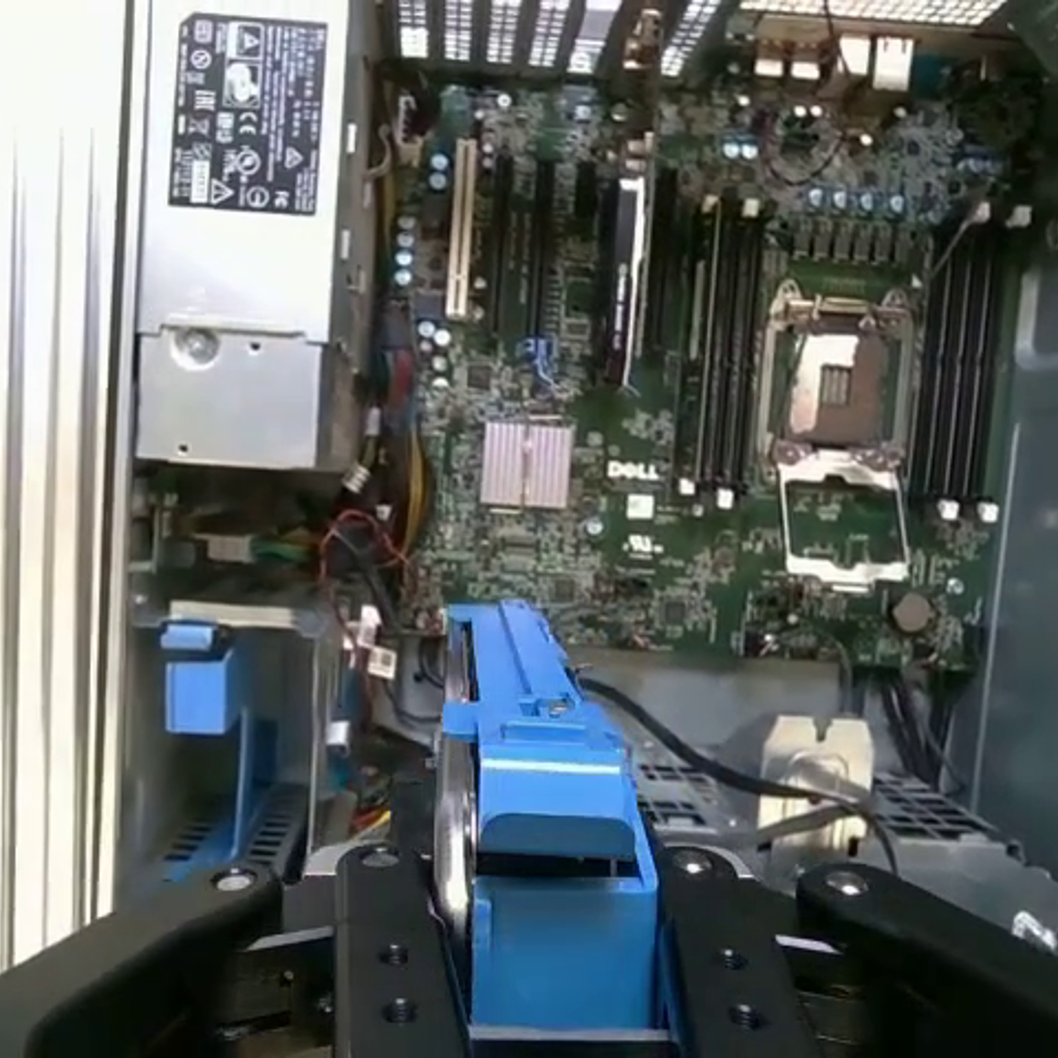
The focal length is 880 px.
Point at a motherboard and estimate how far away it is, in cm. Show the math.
Position in the image: (759, 479)
Opposite edges: (681, 651), (716, 90)
Apparent size = sqrt((716 - 681)^2 + (651 - 90)^2) = 562 px
Real size: about 28.6 cm
Distance from the camera = focal length * real size / apparent size = 880 * 28.6 / 562 = 44.8 cm
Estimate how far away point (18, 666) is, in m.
0.306
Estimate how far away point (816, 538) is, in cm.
45.3
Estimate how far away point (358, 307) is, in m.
0.364
